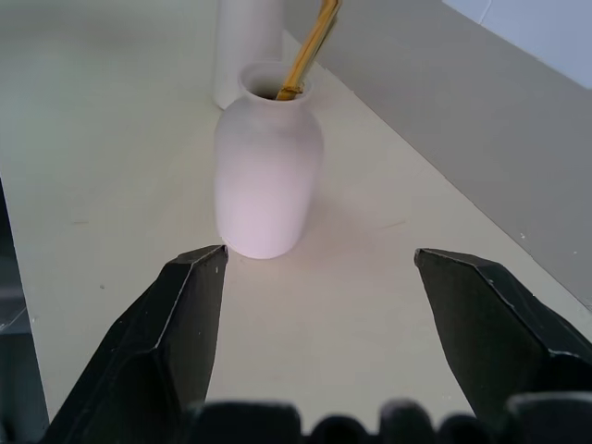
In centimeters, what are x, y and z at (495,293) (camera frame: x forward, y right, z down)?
(6.9, 3.9, 1.4)

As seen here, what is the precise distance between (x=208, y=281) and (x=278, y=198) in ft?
0.55

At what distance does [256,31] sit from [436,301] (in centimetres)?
33.1

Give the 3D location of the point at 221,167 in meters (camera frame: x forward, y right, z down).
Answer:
(0.253, -0.048, -0.037)

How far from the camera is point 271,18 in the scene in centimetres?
34.7

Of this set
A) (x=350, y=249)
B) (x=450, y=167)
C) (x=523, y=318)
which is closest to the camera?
(x=523, y=318)

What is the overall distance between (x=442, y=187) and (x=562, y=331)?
37.4 cm

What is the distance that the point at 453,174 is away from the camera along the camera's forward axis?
42.9cm

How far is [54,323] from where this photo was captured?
24.9cm

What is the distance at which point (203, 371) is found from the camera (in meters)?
0.08

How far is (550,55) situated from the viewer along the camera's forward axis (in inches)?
24.16

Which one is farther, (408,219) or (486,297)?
(408,219)

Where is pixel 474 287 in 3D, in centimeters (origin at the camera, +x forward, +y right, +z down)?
(7.6, 3.8, 1.4)

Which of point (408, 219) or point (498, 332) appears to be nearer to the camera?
point (498, 332)

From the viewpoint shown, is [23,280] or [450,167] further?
[450,167]

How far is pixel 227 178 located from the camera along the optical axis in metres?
0.25

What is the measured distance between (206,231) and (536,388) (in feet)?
0.91

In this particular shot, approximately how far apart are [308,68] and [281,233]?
12.7cm

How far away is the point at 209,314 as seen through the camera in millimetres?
86

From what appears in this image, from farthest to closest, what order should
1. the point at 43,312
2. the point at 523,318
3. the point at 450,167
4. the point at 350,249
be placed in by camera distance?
the point at 450,167 > the point at 350,249 > the point at 43,312 > the point at 523,318

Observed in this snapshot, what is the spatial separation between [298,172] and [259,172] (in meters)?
0.03

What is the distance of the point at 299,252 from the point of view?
1.040 ft

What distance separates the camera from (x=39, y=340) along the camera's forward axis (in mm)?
241
